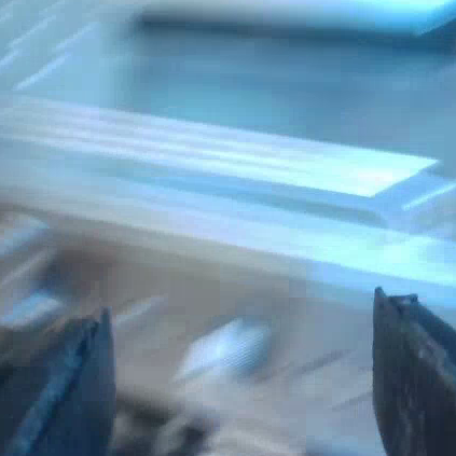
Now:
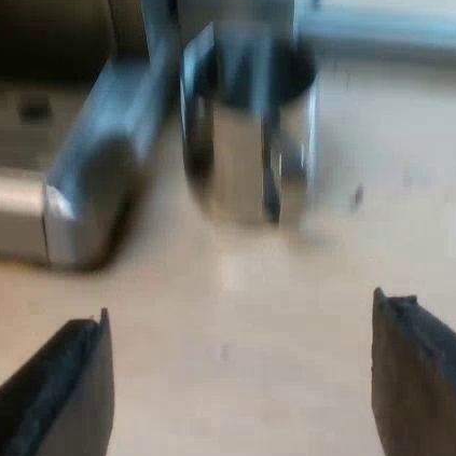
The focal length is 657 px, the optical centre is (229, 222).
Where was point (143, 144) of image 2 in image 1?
out of view
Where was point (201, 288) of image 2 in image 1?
out of view
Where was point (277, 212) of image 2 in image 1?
out of view
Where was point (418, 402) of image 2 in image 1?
on the gripper
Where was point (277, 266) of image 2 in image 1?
out of view
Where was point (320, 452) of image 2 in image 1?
out of view
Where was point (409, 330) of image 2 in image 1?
on the gripper
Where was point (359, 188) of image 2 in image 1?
out of view
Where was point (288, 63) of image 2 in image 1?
out of view
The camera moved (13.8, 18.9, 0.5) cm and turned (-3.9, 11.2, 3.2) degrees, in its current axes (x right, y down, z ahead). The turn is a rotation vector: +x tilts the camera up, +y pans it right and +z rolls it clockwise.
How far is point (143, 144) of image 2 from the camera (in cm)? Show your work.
Match in image 1: out of view, so can't triangulate
Estimated depth ≈ 39.0 cm
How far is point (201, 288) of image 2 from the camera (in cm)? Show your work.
Match in image 1: out of view, so can't triangulate
Estimated depth ≈ 35.6 cm
